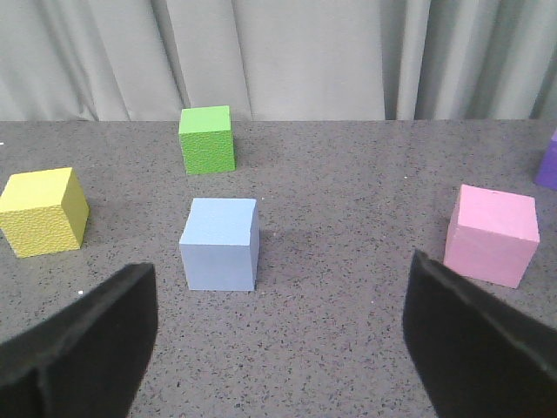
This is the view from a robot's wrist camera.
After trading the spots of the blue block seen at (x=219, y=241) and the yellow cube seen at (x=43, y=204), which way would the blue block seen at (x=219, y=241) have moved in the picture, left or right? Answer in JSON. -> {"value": "left"}
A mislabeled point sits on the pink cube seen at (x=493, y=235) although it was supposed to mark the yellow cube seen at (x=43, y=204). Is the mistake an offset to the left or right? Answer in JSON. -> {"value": "right"}
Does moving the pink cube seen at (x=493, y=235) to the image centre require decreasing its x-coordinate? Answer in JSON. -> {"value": "yes"}
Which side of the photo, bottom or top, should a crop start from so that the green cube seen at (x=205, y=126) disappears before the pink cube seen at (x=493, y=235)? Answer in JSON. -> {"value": "top"}
